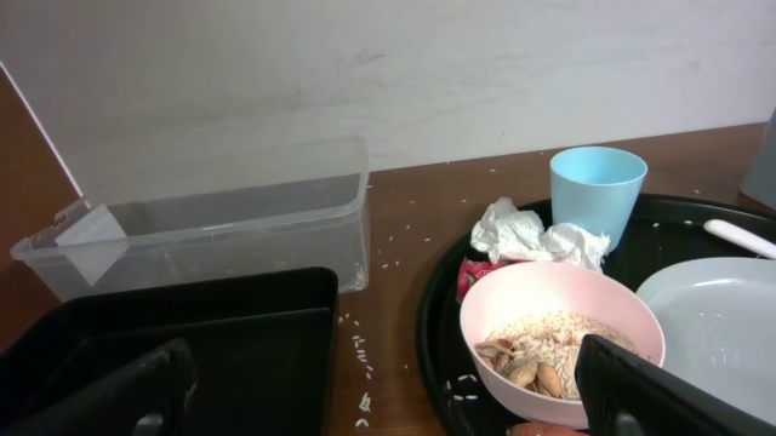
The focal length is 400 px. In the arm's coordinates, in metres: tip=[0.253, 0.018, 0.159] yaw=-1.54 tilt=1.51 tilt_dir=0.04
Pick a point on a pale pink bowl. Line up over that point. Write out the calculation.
Pale pink bowl: pixel (531, 288)
Going straight down, the gripper lands: below the image
Error right in the image ≈ 0.091 m
Error up in the image ≈ 0.168 m
Image right, in the arm's axes = (cos(yaw), sin(yaw)) = (cos(-1.54), sin(-1.54)) = (0.031, -1.000)
Image up, in the arm's axes = (-sin(yaw), cos(yaw)) = (1.000, 0.031)
Move = error right × image right + error up × image up = 0.091 × (0.031, -1.000) + 0.168 × (1.000, 0.031) = (0.171, -0.086) m
Target = tip + move = (0.253, 0.018) + (0.171, -0.086) = (0.424, -0.068) m
Distance to move = √(0.171² + (-0.086)²) = 0.191 m
Lined up already (within 0.02 m)? 0.191 ≥ 0.02, so no
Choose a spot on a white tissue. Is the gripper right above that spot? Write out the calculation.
White tissue: pixel (511, 236)
Going straight down, the gripper lands: below the image
Error right in the image ≈ 0.099 m
Error up in the image ≈ 0.255 m
Image right, in the arm's axes = (cos(yaw), sin(yaw)) = (cos(-1.54), sin(-1.54)) = (0.031, -1.000)
Image up, in the arm's axes = (-sin(yaw), cos(yaw)) = (1.000, 0.031)
Move = error right × image right + error up × image up = 0.099 × (0.031, -1.000) + 0.255 × (1.000, 0.031) = (0.258, -0.091) m
Target = tip + move = (0.253, 0.018) + (0.258, -0.091) = (0.511, -0.073) m
Distance to move = √(0.258² + (-0.091)²) = 0.274 m
Lined up (within 0.02 m)? 0.274 ≥ 0.02, so no
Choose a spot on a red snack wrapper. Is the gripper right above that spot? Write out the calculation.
Red snack wrapper: pixel (469, 267)
Going straight down, the gripper lands: below the image
Error right in the image ≈ 0.054 m
Error up in the image ≈ 0.226 m
Image right, in the arm's axes = (cos(yaw), sin(yaw)) = (cos(-1.54), sin(-1.54)) = (0.031, -1.000)
Image up, in the arm's axes = (-sin(yaw), cos(yaw)) = (1.000, 0.031)
Move = error right × image right + error up × image up = 0.054 × (0.031, -1.000) + 0.226 × (1.000, 0.031) = (0.228, -0.047) m
Target = tip + move = (0.253, 0.018) + (0.228, -0.047) = (0.481, -0.029) m
Distance to move = √(0.228² + (-0.047)²) = 0.233 m
Lined up (within 0.02 m)? 0.233 ≥ 0.02, so no
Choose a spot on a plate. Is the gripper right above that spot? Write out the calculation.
Plate: pixel (709, 296)
Going straight down, the gripper lands: below the image
Error right in the image ≈ 0.232 m
Error up in the image ≈ 0.170 m
Image right, in the arm's axes = (cos(yaw), sin(yaw)) = (cos(-1.54), sin(-1.54)) = (0.031, -1.000)
Image up, in the arm's axes = (-sin(yaw), cos(yaw)) = (1.000, 0.031)
Move = error right × image right + error up × image up = 0.232 × (0.031, -1.000) + 0.170 × (1.000, 0.031) = (0.177, -0.227) m
Target = tip + move = (0.253, 0.018) + (0.177, -0.227) = (0.430, -0.209) m
Distance to move = √(0.177² + (-0.227)²) = 0.288 m
Lined up (within 0.02 m)? 0.288 ≥ 0.02, so no
